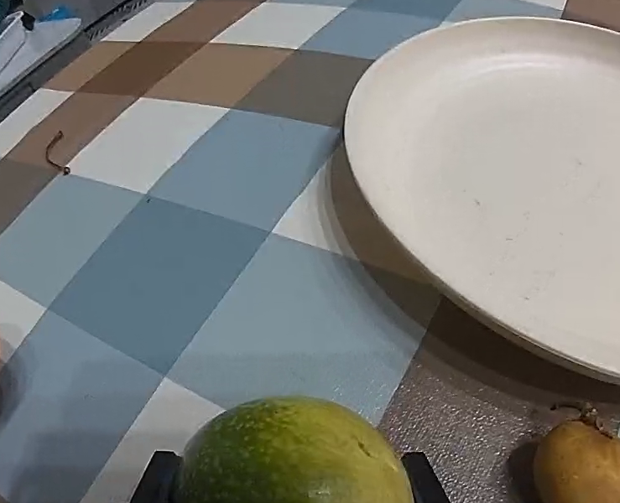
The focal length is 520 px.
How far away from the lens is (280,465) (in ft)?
0.286

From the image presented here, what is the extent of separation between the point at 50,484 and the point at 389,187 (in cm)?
15.5

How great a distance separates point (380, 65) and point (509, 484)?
16.8 cm

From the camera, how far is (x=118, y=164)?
243 mm

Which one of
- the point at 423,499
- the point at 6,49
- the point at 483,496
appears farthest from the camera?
the point at 6,49

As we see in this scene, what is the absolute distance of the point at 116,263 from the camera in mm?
197

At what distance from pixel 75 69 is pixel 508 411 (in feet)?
1.178

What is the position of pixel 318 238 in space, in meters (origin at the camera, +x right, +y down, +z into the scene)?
(0.003, -0.005, 0.189)

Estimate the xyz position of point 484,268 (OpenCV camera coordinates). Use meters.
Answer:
(0.058, 0.004, 0.166)

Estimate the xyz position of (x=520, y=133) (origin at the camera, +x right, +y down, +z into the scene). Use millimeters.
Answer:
(91, -54, 208)

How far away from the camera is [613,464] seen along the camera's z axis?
100mm

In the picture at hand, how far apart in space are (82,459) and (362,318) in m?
0.102

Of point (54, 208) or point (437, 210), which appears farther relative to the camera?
point (54, 208)

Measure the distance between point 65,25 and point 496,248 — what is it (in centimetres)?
82.5

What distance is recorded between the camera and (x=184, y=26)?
35.1 cm

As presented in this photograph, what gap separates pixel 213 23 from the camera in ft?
1.129

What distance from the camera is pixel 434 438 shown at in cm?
13.4

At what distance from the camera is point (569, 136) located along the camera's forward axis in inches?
8.05

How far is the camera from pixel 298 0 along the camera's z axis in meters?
0.348

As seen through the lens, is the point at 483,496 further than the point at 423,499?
Yes

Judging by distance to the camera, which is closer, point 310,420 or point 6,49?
point 310,420

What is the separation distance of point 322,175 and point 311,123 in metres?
0.040

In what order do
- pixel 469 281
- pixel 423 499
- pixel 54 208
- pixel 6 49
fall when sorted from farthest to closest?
pixel 6 49
pixel 54 208
pixel 469 281
pixel 423 499
